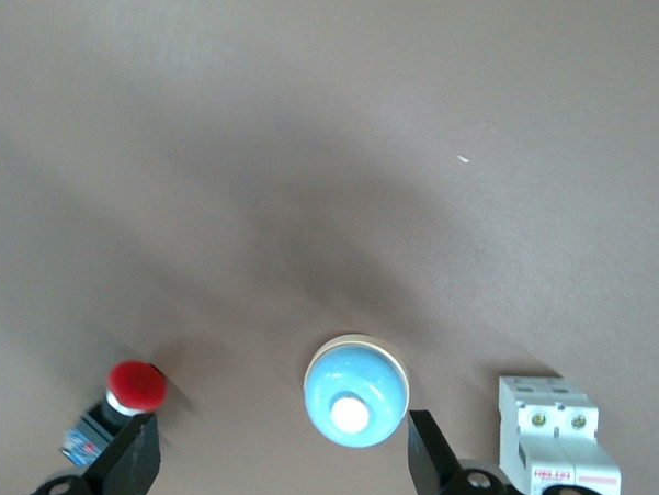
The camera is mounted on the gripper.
In which lateral direction, left or right, does the blue bell sit relative to the gripper?

I'd say right.

How far forward, along the gripper's axis, is the blue bell from the tips of the jaws (centimeters)?

About 5.8 centimetres.

